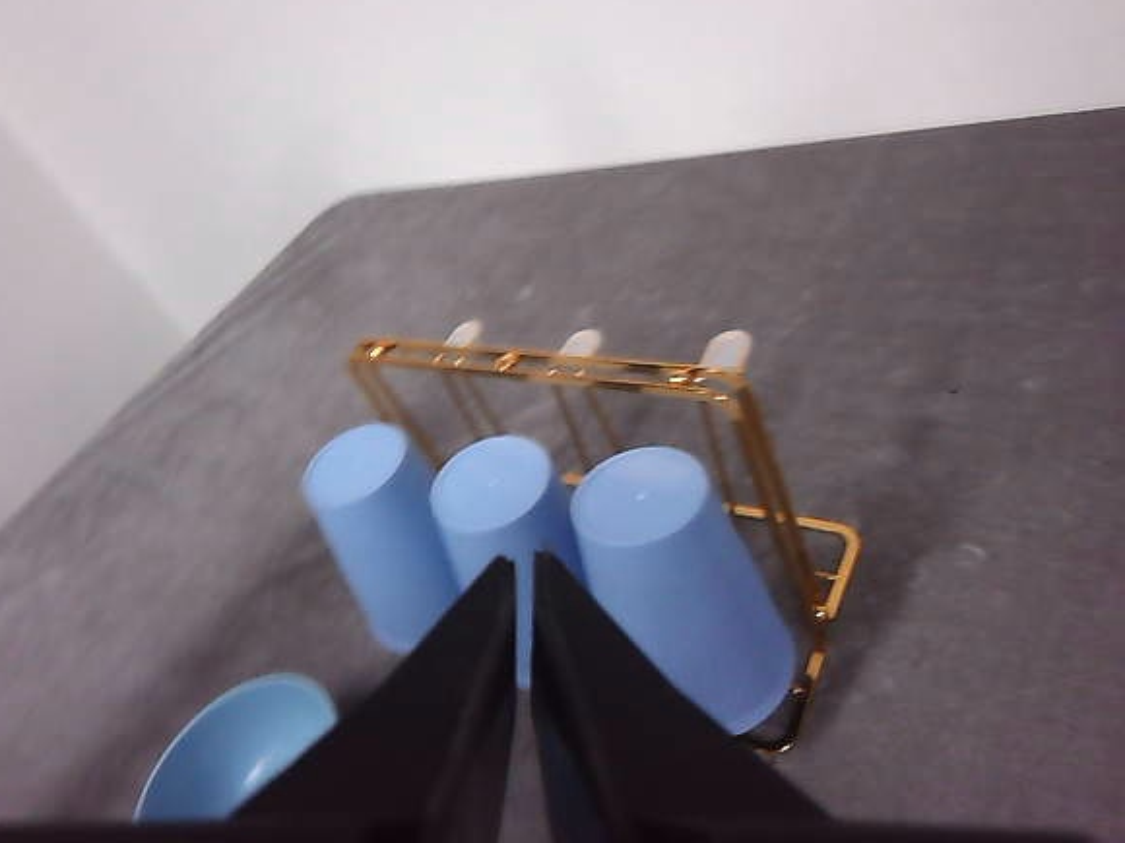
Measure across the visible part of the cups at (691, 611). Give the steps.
Real size ≈ 12.6 cm
Opposite edges: (610, 459), (754, 727)
Size in pixels = √((754 − 610)² + (727 − 459)²) = 304 px
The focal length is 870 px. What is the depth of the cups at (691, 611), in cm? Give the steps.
Depth = focal length × real size ÷ size in pixels = 870 × 12.6 ÷ 304 = 36.1 cm
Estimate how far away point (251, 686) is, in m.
0.490
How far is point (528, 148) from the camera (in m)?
0.933
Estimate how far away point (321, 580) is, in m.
0.620
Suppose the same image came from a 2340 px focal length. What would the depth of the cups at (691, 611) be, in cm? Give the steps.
Depth = focal length × real size ÷ size in pixels = 2340 × 12.6 ÷ 304 = 97.0 cm
